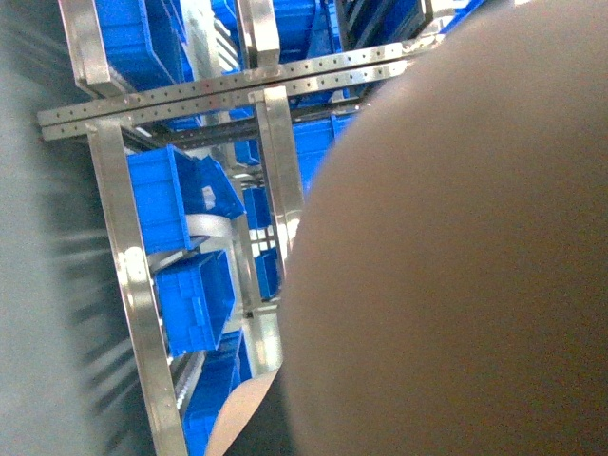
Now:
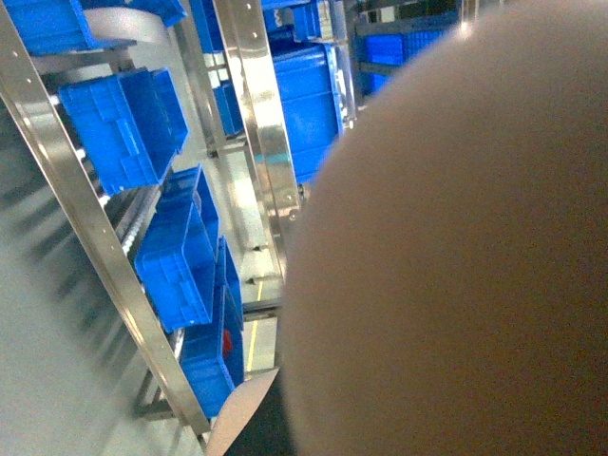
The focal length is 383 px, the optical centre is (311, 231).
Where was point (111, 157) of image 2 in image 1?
[181, 325]
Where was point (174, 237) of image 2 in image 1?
[218, 397]
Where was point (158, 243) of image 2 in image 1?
[204, 402]
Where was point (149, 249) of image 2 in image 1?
[196, 408]
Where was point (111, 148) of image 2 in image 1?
[183, 319]
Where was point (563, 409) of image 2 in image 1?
on the gripper
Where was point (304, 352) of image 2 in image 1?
on the gripper
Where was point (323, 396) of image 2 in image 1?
on the gripper
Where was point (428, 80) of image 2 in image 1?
on the gripper
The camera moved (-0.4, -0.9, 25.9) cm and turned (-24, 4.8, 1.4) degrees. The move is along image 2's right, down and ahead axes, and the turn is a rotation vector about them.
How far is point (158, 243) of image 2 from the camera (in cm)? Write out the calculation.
Same point in image 1: (204, 402)
Lens distortion: small
Corrected for the turn = (204, 402) rotated by (24, -4.8, -1.4) degrees = (182, 236)
Shift in x = 182 - 158 = 24 px
Pixels from centre = 182 - 311 = -129 px
Depth = (focal length * move right - pixels from centre * move ahead) / shift = (383 * (-0.4) - (-129) * 25.9) / 24 = (-153.2 - (-3341.1)) / 24 = 3187.9 / 24 = 132.8 cm
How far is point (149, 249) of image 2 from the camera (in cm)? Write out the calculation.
Same point in image 1: (196, 408)
Lens distortion: small
Corrected for the turn = (196, 408) rotated by (24, -4.8, -1.4) degrees = (175, 241)
Shift in x = 175 - 149 = 26 px
Pixels from centre = 175 - 311 = -136 px
Depth = (focal length * move right - pixels from centre * move ahead) / shift = (383 * (-0.4) - (-136) * 25.9) / 26 = (-153.2 - (-3522.4)) / 26 = 3369.2 / 26 = 129.6 cm
